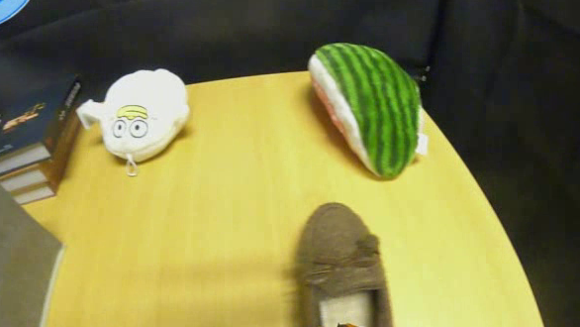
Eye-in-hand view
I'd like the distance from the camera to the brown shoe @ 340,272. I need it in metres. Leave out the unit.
0.283
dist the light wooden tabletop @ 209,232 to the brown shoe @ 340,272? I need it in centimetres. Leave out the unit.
20.1
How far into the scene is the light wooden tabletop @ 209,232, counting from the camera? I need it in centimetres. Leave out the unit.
41.0
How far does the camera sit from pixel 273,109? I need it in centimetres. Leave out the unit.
63.3
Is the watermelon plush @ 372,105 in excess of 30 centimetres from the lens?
yes
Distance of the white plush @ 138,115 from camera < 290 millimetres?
no
